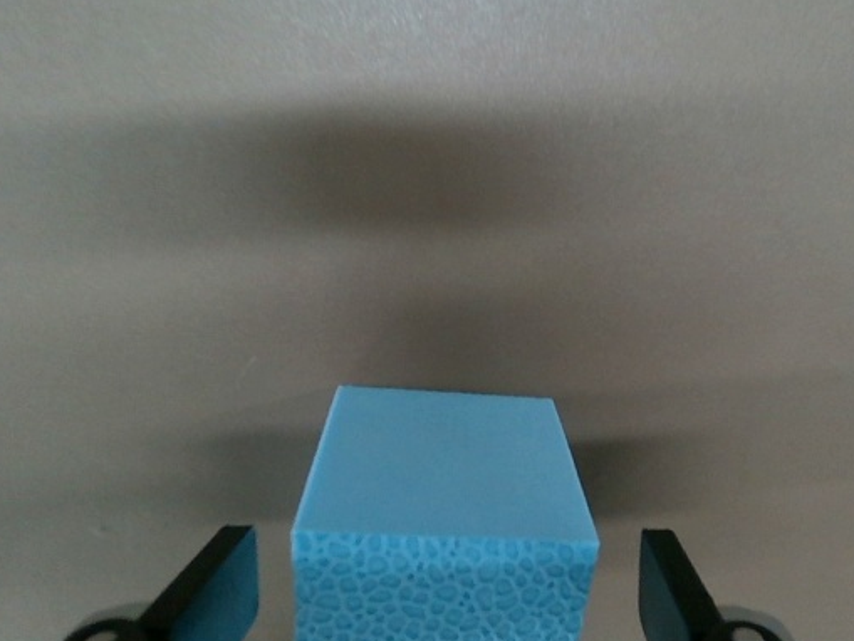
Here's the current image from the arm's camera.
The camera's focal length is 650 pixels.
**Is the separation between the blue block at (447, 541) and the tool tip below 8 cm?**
Yes.

